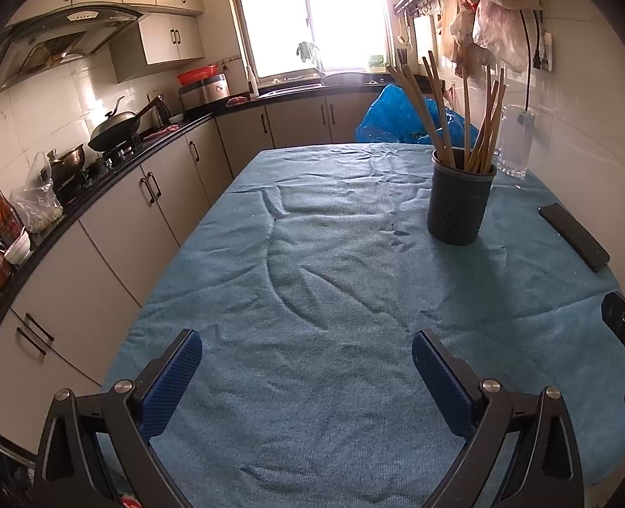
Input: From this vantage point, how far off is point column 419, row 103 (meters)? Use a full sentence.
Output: Along the camera's viewing axis, point column 419, row 103 is 0.241 meters out.
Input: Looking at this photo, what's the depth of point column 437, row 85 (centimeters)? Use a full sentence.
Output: The depth of point column 437, row 85 is 20.3 centimeters.
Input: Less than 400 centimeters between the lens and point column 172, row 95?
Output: yep
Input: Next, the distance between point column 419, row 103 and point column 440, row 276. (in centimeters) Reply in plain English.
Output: Straight-line distance, point column 419, row 103 to point column 440, row 276: 20.1 centimeters.
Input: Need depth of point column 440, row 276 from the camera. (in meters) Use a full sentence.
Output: The camera sees point column 440, row 276 at a depth of 0.253 meters.
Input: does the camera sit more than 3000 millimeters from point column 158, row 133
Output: nope
